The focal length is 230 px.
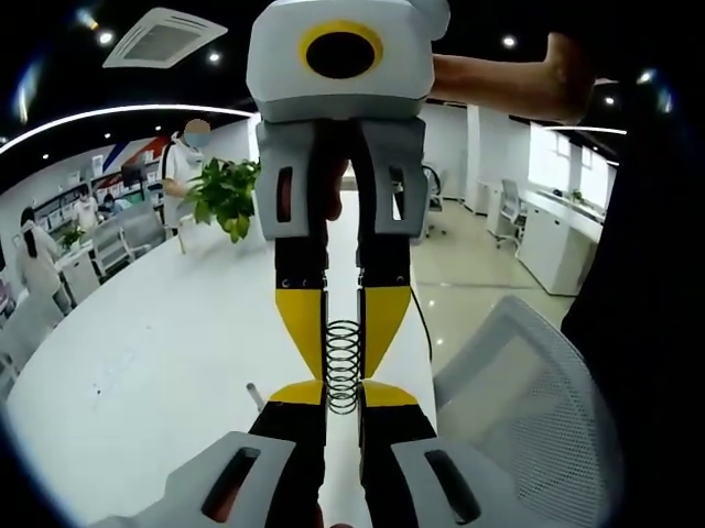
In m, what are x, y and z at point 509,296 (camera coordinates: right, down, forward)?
(0.191, 0.026, 0.224)

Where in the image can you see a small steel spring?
(345,363)

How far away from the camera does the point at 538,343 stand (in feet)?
0.58

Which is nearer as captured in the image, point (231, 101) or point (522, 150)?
point (522, 150)

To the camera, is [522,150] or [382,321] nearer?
[382,321]

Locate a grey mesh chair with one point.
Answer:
(529, 406)

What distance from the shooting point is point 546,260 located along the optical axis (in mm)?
1669

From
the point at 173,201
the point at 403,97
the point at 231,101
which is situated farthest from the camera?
the point at 231,101

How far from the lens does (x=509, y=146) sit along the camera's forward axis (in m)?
3.21

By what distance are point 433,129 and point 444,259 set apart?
3604 mm

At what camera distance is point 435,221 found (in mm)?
3661

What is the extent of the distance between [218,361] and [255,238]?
49.1 centimetres

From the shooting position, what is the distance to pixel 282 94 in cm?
7.0

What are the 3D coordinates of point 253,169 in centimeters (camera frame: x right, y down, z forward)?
(-27.6, -31.2, 60.6)

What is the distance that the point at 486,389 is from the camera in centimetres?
23.2

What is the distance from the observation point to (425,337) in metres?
0.38

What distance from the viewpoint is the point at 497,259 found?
2.38m

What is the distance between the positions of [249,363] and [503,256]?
3002 mm

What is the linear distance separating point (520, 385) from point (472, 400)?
77mm
